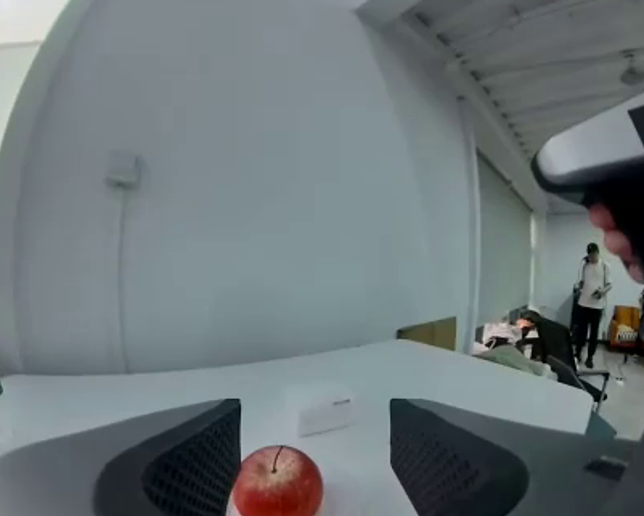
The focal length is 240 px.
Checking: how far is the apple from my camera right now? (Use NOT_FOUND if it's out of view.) The apple has a depth from the camera of 13.3 centimeters.
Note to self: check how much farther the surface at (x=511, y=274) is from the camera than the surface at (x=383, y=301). With the surface at (x=383, y=301) set to zero depth, the surface at (x=511, y=274) sits at 187.6 centimeters.
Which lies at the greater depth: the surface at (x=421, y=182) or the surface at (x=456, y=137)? Comparing the surface at (x=421, y=182) with the surface at (x=456, y=137), the object at greater depth is the surface at (x=456, y=137).
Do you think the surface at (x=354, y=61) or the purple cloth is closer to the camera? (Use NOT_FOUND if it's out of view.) NOT_FOUND
